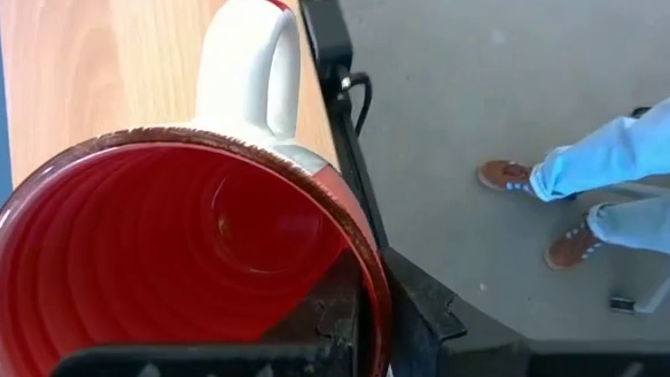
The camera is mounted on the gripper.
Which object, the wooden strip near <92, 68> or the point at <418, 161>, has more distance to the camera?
point at <418, 161>

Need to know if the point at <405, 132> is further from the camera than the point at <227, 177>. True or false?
true

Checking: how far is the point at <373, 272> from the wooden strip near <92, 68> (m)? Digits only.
0.247

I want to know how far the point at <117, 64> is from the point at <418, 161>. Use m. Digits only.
1.006

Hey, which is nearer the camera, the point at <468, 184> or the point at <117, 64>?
point at <117, 64>

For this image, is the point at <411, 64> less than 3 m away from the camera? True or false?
true

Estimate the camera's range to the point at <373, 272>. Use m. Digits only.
0.082

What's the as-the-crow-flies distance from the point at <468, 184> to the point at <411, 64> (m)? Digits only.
0.432

